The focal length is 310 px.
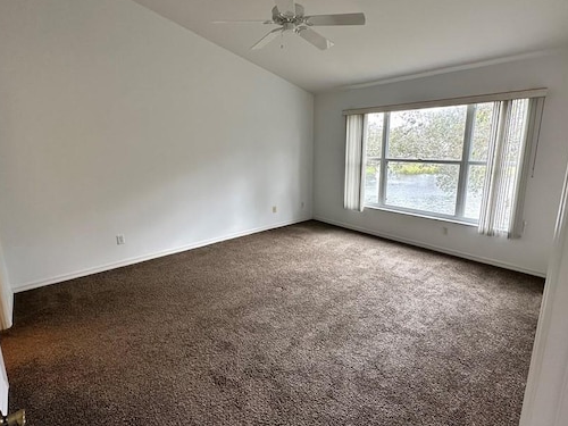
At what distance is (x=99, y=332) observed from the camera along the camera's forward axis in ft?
7.99

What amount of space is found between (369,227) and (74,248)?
3.94 meters

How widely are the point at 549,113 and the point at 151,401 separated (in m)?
4.14

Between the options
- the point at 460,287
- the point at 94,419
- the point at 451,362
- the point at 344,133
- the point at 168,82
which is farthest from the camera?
the point at 344,133

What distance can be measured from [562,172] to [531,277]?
1.15 meters

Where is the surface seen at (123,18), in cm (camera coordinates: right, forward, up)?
(-171, 324, 207)

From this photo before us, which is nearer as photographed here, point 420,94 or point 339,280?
point 339,280

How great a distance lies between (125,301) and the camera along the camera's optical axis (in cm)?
289

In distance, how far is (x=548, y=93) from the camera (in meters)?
2.97

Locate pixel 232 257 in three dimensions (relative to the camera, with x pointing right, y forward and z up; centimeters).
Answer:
(-66, 398, -56)

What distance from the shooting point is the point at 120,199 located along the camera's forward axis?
3.56 meters

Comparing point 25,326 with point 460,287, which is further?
point 460,287

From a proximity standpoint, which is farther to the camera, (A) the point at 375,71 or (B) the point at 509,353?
(A) the point at 375,71

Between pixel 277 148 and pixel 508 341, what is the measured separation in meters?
3.80

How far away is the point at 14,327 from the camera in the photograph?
250 cm

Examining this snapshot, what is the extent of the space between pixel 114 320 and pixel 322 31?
10.9ft

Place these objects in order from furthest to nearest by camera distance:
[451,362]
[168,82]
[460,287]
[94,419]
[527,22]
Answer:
[168,82], [460,287], [527,22], [451,362], [94,419]

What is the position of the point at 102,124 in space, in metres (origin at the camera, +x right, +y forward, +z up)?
(-1.94, 3.30, 0.95)

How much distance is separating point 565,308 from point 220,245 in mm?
4172

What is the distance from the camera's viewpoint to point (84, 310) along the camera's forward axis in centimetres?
274

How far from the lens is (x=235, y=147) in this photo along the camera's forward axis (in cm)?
447

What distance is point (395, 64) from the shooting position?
11.8 ft

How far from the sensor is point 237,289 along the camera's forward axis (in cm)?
313
